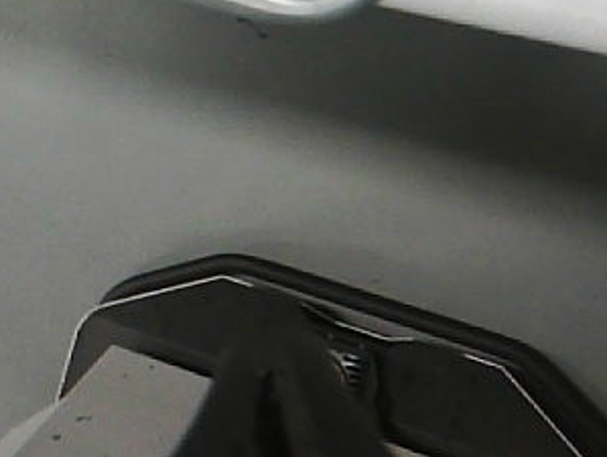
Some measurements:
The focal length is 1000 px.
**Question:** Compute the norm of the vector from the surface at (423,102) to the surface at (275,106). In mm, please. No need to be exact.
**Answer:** 155 millimeters

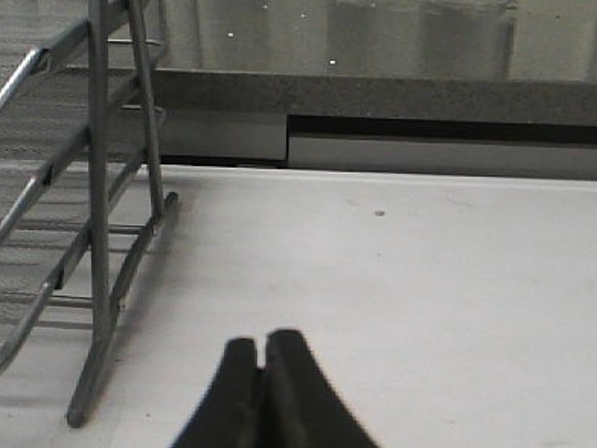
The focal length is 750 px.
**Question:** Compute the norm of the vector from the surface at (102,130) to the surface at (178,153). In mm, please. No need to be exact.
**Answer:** 303 millimeters

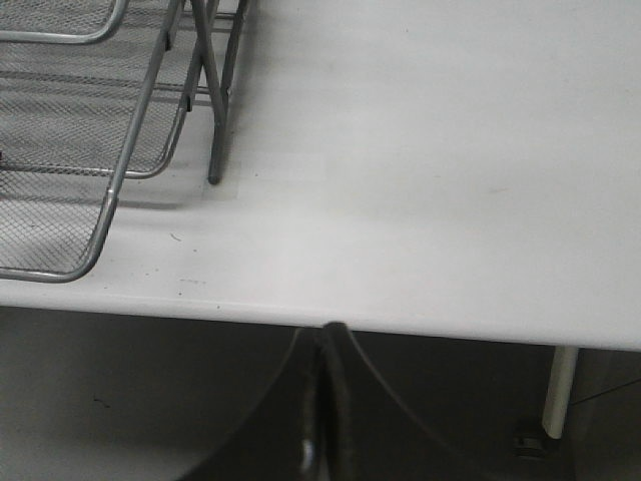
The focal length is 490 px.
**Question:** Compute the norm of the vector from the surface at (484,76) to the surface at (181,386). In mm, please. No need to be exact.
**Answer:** 827 millimeters

